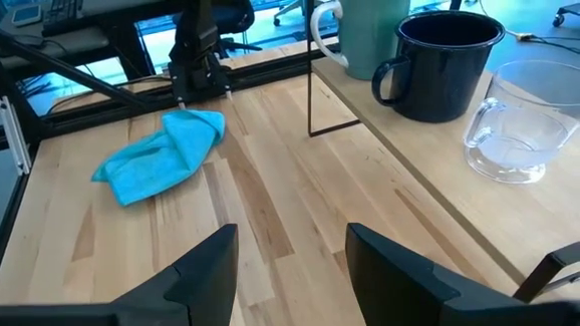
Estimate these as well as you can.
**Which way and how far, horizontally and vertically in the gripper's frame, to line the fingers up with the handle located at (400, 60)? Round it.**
13 cm right / 5 cm up

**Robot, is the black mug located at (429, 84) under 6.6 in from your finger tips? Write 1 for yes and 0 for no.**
0

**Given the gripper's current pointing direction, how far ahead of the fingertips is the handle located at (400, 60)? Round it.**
27 cm

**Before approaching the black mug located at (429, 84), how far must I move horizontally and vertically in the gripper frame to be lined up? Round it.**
16 cm right / 3 cm up

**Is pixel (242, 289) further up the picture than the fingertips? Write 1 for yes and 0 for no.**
0

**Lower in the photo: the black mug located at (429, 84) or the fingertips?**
the fingertips

